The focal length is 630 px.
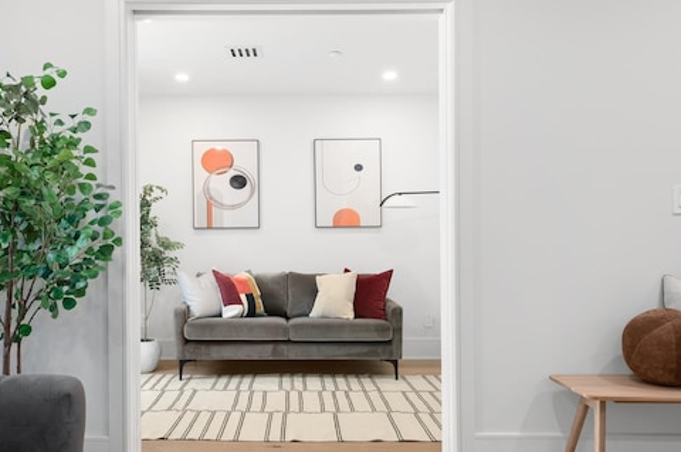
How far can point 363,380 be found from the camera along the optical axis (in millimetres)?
4981

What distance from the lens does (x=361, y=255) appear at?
6081 millimetres

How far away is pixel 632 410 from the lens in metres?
2.87

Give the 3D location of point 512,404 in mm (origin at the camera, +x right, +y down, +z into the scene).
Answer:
(764, 796, 2839)

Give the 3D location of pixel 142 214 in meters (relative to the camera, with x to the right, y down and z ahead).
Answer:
(-1.69, -0.10, 5.29)

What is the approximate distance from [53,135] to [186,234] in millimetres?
3627

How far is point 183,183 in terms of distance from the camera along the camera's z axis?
6008 millimetres

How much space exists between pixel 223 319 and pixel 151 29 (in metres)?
2.28

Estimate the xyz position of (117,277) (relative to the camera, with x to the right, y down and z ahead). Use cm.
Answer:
(-99, 23, 272)

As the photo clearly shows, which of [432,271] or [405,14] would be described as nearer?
[405,14]

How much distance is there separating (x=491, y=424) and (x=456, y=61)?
1.62 meters

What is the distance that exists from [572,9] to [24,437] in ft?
8.91

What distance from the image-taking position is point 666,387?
256 cm

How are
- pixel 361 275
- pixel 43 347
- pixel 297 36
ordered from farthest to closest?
1. pixel 361 275
2. pixel 297 36
3. pixel 43 347

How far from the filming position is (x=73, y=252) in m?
2.26

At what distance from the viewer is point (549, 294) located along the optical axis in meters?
2.86

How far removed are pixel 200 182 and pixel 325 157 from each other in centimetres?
123

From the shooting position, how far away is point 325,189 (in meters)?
6.07

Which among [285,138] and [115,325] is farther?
[285,138]

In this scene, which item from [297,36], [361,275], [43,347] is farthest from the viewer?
[361,275]

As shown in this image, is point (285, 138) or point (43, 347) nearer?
point (43, 347)

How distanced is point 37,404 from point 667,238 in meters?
2.62

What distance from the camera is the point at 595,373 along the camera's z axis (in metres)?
2.86
